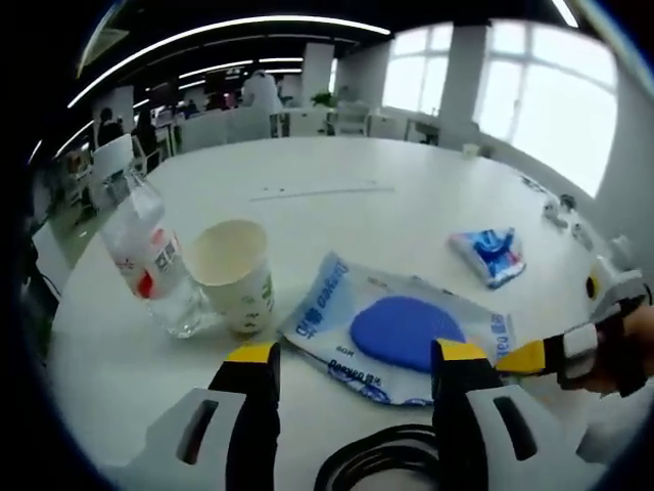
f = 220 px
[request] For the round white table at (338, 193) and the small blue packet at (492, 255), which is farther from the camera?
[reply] the round white table
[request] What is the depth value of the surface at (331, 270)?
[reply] approx. 21.5 cm
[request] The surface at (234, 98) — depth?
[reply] approx. 210.1 cm
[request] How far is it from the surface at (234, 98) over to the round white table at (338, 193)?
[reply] approx. 302.4 cm
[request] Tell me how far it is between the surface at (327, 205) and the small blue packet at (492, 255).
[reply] approx. 27.7 cm
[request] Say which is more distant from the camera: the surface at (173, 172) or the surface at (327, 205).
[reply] the surface at (173, 172)
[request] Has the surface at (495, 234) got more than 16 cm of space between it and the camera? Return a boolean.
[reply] true
